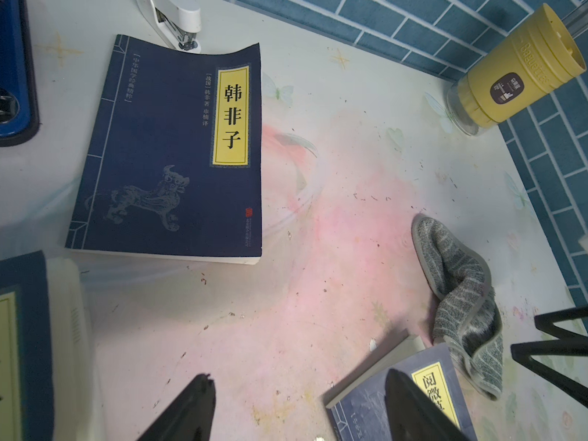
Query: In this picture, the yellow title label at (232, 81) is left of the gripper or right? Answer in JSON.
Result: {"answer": "left"}
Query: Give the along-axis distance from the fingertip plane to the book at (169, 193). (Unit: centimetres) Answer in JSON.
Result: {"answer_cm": 12.4}
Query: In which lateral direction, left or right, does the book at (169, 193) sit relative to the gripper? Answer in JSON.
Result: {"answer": "left"}
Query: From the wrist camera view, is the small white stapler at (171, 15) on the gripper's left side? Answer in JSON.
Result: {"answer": true}
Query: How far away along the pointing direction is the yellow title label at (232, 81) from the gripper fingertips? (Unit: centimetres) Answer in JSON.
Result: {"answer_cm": 19.9}
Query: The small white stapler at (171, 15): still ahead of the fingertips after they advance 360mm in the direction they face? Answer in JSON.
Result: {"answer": false}
